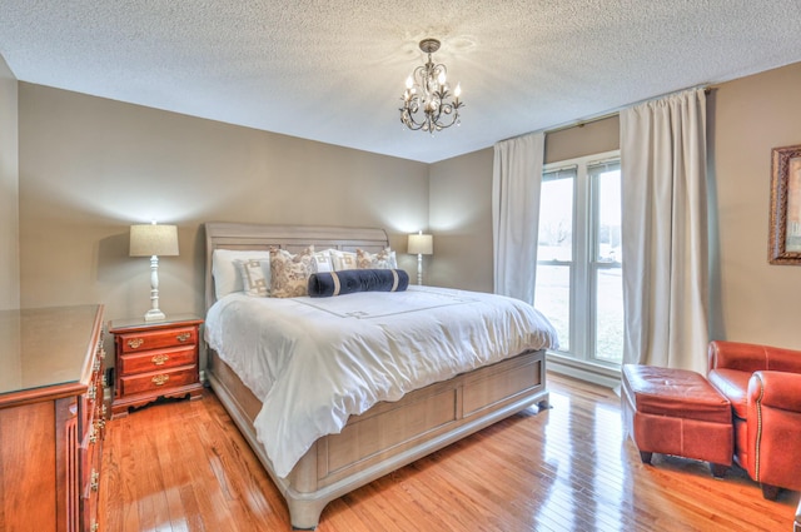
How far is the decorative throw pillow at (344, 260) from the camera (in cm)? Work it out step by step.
Opposite edges: (331, 259), (356, 259)
Actual span ≈ 25.7 cm
Span in the image = 356 - 331 = 25 px
Focal length ≈ 360 px
Depth = focal length * actual span / span in the image = 360 * 25.7 / 25 = 370.1 cm
